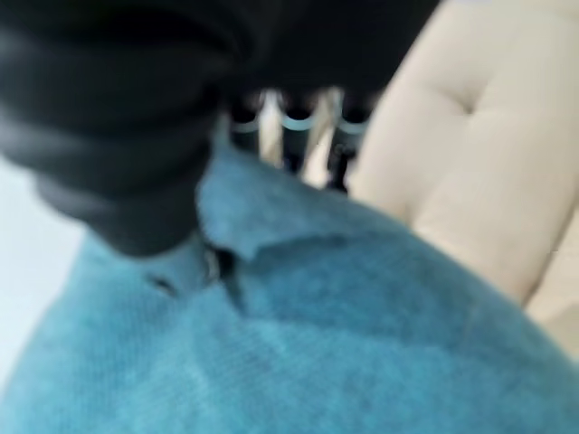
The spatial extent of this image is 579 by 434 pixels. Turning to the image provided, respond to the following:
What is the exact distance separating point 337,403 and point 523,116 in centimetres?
56.6

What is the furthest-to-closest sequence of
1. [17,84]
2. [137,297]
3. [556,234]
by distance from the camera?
[556,234] > [137,297] > [17,84]

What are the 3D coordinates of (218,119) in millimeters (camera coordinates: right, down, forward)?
(-12, -24, 61)

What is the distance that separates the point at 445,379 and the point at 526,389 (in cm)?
2.5

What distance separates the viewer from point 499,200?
42.7cm

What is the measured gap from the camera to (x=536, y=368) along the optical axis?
82 millimetres

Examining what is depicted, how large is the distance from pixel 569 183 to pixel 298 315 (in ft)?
1.783

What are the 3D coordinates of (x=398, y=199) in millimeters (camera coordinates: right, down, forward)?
(208, -53, 485)

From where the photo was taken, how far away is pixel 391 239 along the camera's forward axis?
0.095 metres

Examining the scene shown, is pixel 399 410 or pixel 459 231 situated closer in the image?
pixel 399 410

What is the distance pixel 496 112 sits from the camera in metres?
0.458

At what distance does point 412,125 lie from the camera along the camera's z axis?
0.496m

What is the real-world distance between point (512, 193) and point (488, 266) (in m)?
0.115

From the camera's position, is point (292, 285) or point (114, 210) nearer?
point (114, 210)

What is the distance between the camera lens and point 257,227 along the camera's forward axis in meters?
0.094

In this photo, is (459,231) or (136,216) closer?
(136,216)

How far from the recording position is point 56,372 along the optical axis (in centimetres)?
7.6

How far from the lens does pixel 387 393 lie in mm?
76

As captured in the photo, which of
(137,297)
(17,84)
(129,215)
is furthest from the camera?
(137,297)

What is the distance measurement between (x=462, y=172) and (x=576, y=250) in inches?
7.13

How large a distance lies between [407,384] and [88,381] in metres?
0.084

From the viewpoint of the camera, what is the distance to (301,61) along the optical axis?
0.062 metres

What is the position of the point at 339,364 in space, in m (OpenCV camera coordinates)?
(0.017, 0.037, 0.078)
